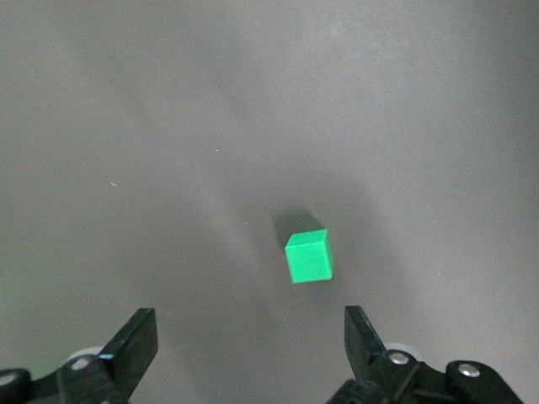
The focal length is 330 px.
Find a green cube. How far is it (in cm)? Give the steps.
Pixel: (309, 257)
Endpoints: (305, 232), (312, 280)
Span in the image = √((312 − 305)² + (280 − 232)²) = 49 px
Actual span ≈ 4.3 cm
Distance from the camera = focal length × actual span ÷ span in the image = 330 × 4.3 ÷ 49 = 29.0 cm
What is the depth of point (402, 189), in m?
0.287
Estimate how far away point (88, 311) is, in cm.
39.5
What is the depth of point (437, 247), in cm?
29.2
